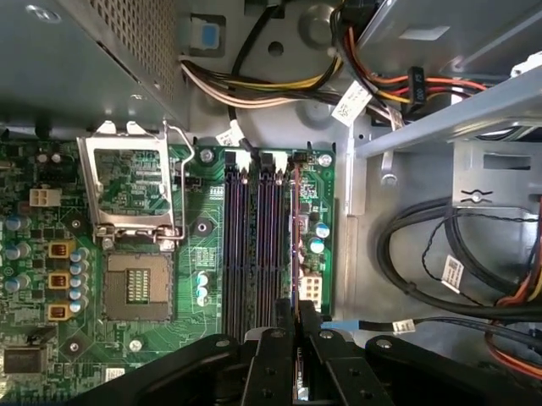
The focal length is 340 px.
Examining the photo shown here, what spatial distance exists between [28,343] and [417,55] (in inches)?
10.49

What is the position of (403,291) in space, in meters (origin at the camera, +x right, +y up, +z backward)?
(0.085, -0.055, -0.215)

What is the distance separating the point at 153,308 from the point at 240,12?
0.627 ft

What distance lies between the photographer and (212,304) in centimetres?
20.5

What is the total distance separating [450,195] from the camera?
224 millimetres

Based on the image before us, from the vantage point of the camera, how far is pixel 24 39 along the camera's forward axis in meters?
0.085

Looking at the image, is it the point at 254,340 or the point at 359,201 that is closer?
the point at 254,340

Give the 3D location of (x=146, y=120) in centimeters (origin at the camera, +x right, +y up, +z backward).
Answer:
(-6.4, 4.4, -16.9)

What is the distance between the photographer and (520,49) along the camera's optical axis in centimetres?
16.4

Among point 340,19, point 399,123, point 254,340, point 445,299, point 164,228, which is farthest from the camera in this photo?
point 445,299

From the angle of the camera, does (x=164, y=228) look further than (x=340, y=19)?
Yes

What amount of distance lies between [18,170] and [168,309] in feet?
0.396

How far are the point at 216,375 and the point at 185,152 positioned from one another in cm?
13.3

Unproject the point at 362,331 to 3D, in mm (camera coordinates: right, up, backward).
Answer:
(61, -83, -222)

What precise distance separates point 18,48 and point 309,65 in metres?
0.161

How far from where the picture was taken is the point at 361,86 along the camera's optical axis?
175mm

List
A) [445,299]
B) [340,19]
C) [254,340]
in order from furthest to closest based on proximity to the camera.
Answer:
1. [445,299]
2. [340,19]
3. [254,340]

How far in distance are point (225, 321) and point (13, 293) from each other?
0.127m

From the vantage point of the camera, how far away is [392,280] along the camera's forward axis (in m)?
0.217

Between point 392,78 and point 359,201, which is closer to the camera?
point 392,78

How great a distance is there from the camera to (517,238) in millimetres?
231

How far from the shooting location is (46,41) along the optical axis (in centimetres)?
8.6

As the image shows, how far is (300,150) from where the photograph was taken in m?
0.205
